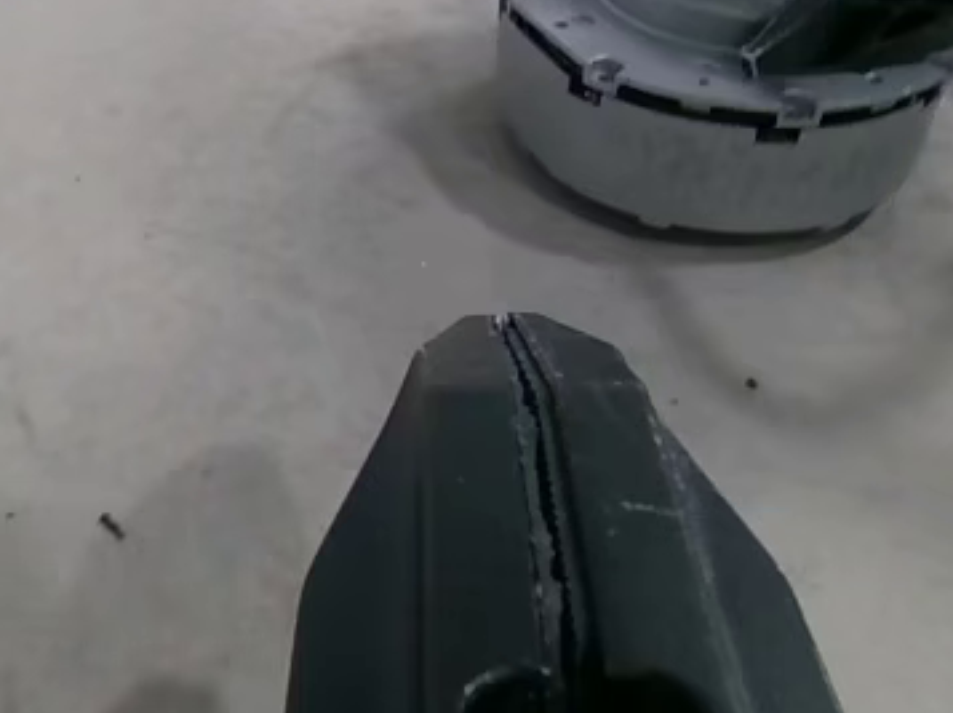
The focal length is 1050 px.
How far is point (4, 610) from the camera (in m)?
0.126
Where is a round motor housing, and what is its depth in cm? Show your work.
Position in the image: (633, 102)
Endpoints: (500, 49), (944, 89)
Size in the image = sqrt((944 - 500)^2 + (89 - 49)^2) = 446 px
Physical size: about 7.7 cm
Depth = focal length * physical size / size in the image = 1050 * 7.7 / 446 = 18.1 cm
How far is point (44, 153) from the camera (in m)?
0.200
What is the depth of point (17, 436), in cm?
14.7
